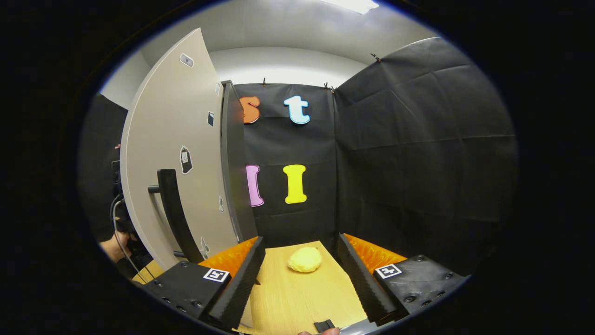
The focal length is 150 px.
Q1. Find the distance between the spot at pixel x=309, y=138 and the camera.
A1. approx. 1063 mm

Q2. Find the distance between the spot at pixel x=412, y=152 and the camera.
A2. approx. 498 mm

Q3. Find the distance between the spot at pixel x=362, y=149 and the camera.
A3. approx. 842 mm

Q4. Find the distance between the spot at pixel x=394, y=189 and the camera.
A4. approx. 608 mm

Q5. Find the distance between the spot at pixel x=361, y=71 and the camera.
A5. approx. 701 mm

